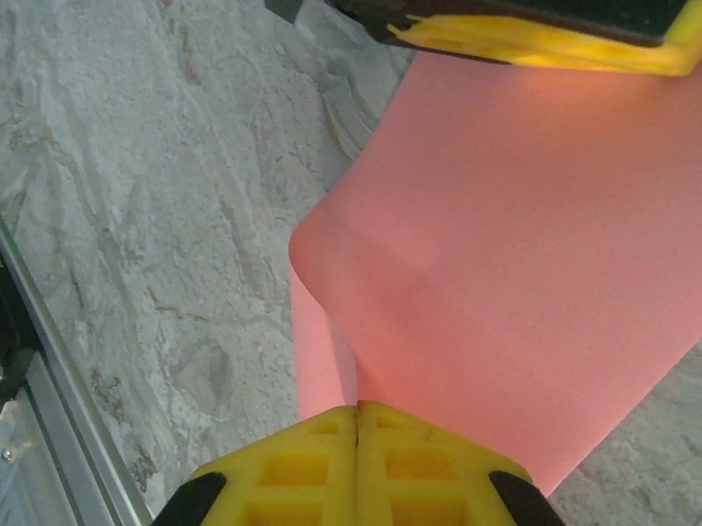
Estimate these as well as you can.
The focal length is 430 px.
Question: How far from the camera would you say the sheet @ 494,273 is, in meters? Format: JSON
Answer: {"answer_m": 0.111}

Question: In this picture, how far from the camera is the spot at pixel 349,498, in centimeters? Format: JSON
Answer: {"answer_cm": 5.8}

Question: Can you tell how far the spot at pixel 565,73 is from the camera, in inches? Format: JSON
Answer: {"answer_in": 4.0}

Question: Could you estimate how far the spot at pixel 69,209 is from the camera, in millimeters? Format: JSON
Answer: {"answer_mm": 253}

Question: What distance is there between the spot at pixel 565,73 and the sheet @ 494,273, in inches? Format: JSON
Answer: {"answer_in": 2.0}

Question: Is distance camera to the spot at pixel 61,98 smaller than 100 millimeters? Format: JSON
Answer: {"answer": false}

